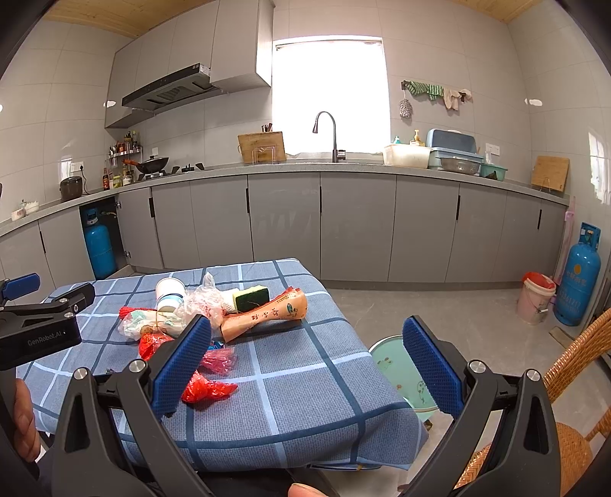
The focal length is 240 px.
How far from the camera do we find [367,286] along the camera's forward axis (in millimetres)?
1452

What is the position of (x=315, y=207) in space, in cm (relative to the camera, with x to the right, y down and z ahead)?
(5.3, -24.9, 131.4)

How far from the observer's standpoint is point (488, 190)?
1.093 m

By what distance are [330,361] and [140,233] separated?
1879 mm

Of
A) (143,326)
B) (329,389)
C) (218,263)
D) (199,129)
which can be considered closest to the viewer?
(329,389)

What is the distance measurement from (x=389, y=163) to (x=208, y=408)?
1.394 m

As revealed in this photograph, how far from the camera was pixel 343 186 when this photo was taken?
1.250 meters

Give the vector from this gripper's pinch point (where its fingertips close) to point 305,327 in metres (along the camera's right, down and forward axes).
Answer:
(-0.003, 0.102, 0.286)

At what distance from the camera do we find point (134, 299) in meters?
0.477

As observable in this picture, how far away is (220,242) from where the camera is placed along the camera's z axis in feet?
4.874

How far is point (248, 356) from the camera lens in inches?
13.55

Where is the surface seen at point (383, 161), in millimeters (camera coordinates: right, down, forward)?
(588, -687, 1645)

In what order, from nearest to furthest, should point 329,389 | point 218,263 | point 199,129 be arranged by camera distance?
point 329,389 < point 218,263 < point 199,129

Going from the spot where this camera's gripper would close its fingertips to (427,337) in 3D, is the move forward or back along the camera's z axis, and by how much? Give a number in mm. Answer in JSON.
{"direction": "back", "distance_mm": 41}

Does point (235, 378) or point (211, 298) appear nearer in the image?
point (235, 378)

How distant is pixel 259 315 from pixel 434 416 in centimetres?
72.8

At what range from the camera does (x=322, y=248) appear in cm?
139.6

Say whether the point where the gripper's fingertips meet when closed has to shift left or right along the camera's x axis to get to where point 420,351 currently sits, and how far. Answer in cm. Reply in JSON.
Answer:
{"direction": "right", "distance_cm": 5.0}

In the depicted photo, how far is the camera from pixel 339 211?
130.2 centimetres

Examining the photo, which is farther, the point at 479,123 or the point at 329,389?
the point at 479,123

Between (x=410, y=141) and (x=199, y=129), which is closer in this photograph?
(x=410, y=141)

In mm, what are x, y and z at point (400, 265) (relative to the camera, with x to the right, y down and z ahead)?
(571, 86, 1359)

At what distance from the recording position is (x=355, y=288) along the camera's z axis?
146.6 centimetres

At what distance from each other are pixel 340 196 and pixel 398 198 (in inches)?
12.92

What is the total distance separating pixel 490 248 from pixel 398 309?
30.29 inches

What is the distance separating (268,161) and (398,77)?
49.37 inches

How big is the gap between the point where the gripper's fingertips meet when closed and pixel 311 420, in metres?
0.198
